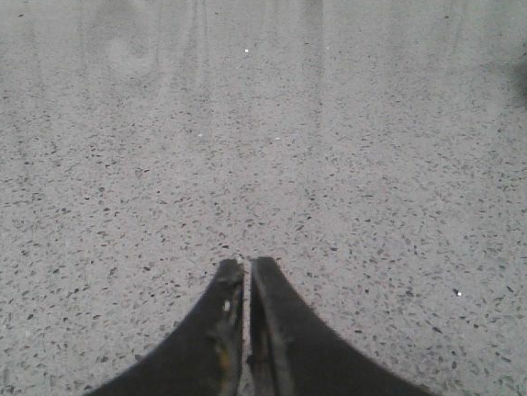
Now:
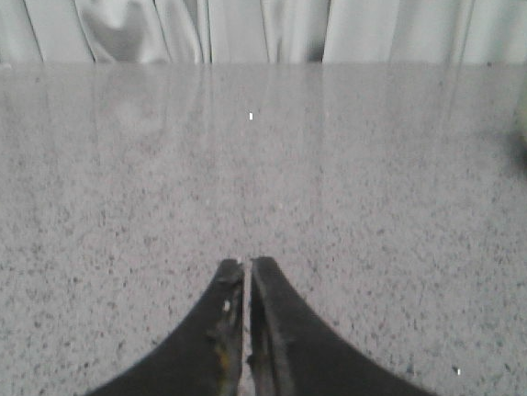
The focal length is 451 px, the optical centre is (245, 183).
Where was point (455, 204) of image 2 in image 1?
[460, 134]
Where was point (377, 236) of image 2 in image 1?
[378, 166]
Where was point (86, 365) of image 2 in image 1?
[76, 291]
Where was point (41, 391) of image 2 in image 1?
[29, 316]
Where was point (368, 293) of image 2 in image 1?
[367, 221]
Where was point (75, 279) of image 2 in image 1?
[63, 210]
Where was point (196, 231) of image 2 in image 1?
[189, 162]
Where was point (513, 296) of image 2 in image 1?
[517, 222]
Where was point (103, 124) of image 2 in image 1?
[90, 59]
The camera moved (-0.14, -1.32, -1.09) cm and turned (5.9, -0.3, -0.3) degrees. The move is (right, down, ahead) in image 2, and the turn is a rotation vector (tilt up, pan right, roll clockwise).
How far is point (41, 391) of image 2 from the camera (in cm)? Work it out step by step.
Same point in image 1: (29, 316)
Lens distortion: small
Corrected for the turn = (29, 316) rotated by (-5.9, 0.3, 0.3) degrees = (23, 367)
Disparity in y = 367 - 391 = -24 px
Pixels from centre = 367 - 183 = 184 px
Depth = (focal length * move down - pixels from centre * move ahead) / disparity = (451 * (-1.32) - 184 * (-1.09)) / (-24) = (-595.32 - (-200.56)) / (-24) = -394.76 / (-24) = 16.4 cm
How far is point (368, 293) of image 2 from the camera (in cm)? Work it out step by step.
Same point in image 1: (367, 221)
Lens distortion: small
Corrected for the turn = (367, 221) rotated by (-5.9, 0.3, 0.3) degrees = (371, 269)
Disparity in y = 269 - 293 = -24 px
Pixels from centre = 269 - 183 = 86 px
Depth = (focal length * move down - pixels from centre * move ahead) / disparity = (451 * (-1.32) - 86 * (-1.09)) / (-24) = (-595.32 - (-93.74)) / (-24) = -501.58 / (-24) = 20.9 cm
